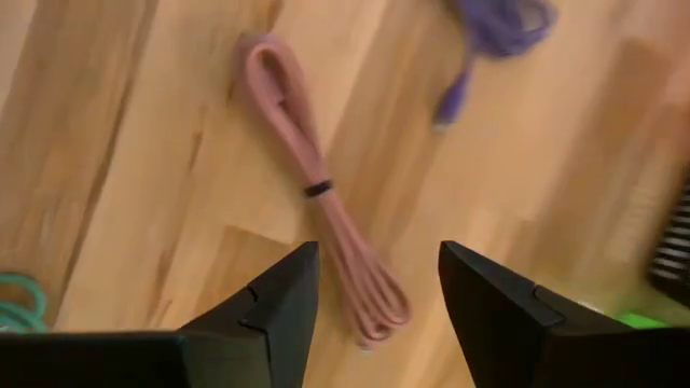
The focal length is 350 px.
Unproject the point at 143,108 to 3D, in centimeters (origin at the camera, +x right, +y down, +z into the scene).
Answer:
(-9.3, -3.9, 15.7)

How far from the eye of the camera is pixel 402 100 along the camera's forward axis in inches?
7.06

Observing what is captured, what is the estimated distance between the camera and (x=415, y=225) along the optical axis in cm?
19.1

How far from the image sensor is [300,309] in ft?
0.259

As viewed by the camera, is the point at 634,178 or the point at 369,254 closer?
the point at 369,254

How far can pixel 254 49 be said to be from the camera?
0.528 feet

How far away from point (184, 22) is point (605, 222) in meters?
0.258

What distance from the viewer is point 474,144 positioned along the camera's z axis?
7.51 inches

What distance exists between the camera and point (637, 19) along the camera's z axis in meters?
0.200

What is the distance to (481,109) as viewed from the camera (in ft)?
0.619

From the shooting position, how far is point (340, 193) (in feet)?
0.592

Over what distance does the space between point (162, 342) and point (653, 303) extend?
0.303m

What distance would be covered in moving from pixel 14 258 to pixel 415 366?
0.681 feet

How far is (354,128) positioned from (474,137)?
0.067m

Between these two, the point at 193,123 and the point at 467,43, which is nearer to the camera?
the point at 193,123

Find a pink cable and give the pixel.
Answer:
[321, 203]

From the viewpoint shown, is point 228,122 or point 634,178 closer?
point 228,122

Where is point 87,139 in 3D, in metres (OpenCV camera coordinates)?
(-0.117, -0.025, 0.154)
